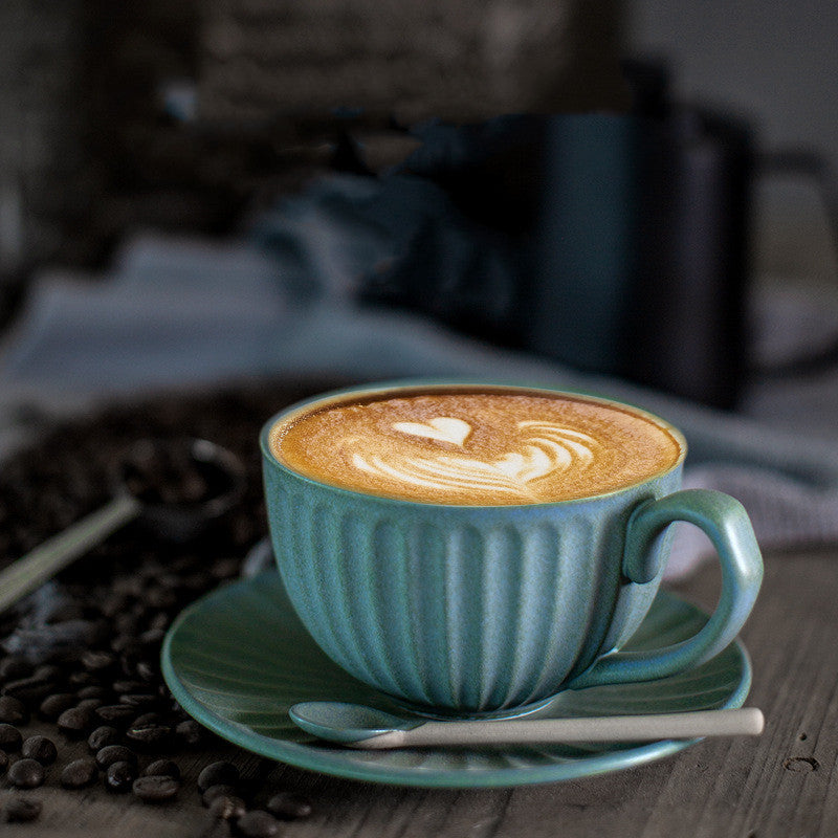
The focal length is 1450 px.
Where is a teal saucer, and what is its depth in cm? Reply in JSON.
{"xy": [288, 667], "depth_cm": 41.5}
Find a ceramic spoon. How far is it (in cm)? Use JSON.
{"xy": [510, 730], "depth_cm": 36.1}
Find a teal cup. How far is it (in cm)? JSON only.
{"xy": [495, 579], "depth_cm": 36.5}
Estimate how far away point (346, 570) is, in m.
0.376
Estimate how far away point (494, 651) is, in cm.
37.4
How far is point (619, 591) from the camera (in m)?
0.379
